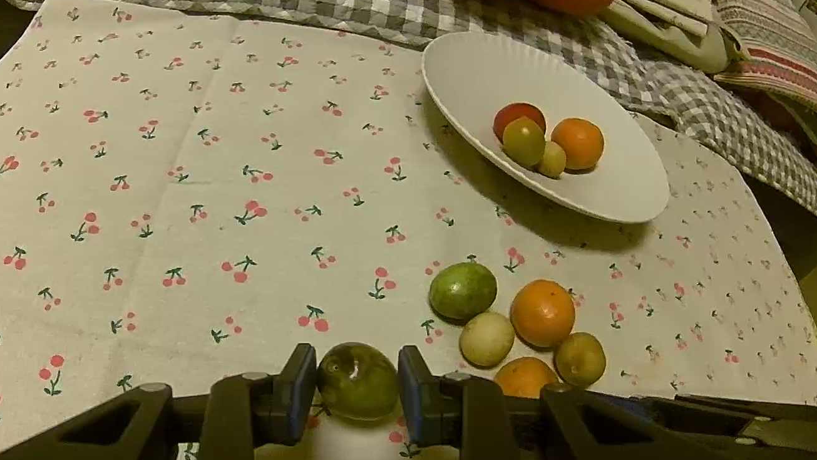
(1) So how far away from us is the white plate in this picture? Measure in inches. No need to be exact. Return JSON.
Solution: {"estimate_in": 14}
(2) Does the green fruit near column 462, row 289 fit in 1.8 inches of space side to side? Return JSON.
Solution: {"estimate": true}
